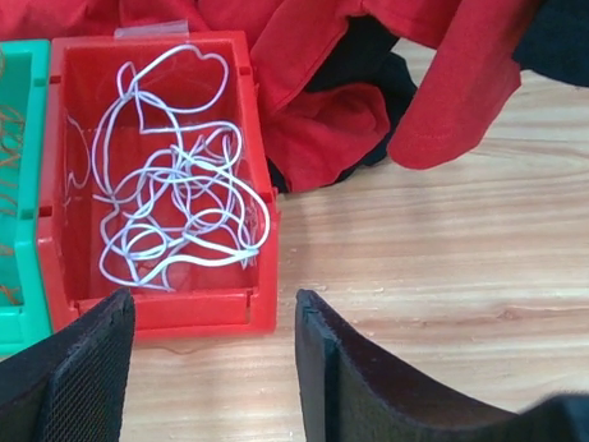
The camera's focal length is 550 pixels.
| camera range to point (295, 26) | 28.4 cm. |
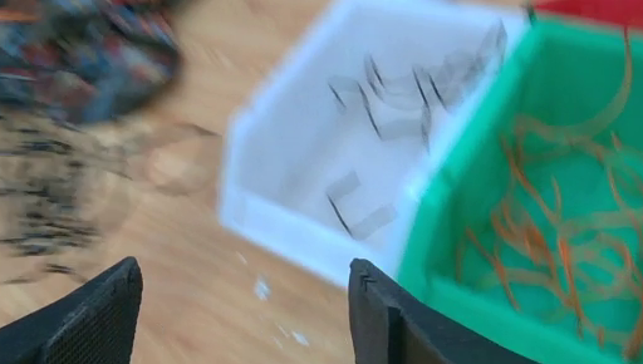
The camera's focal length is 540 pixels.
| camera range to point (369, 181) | 36.8 cm. |
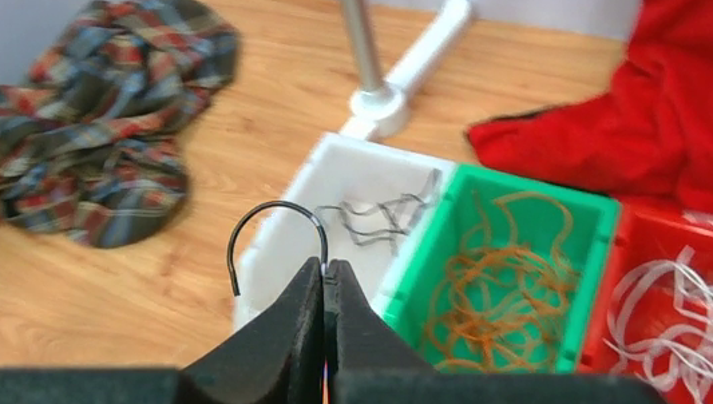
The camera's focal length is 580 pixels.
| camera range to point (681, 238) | 38.5 cm. |
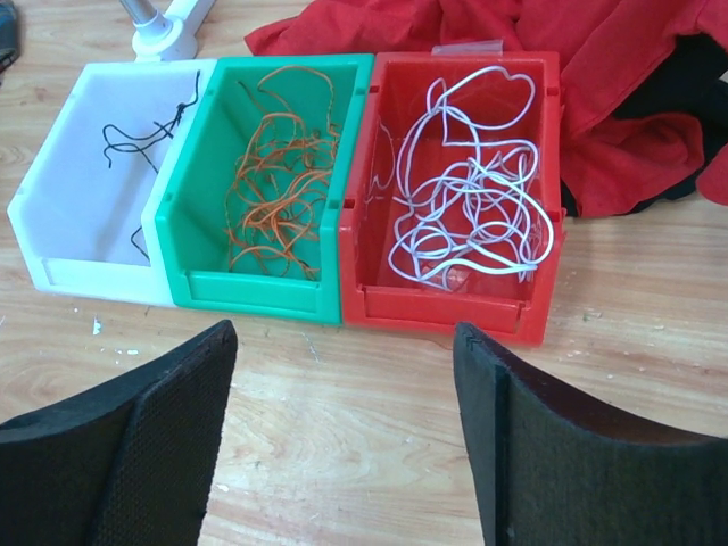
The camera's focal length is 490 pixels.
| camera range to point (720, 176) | 21.1 cm. |
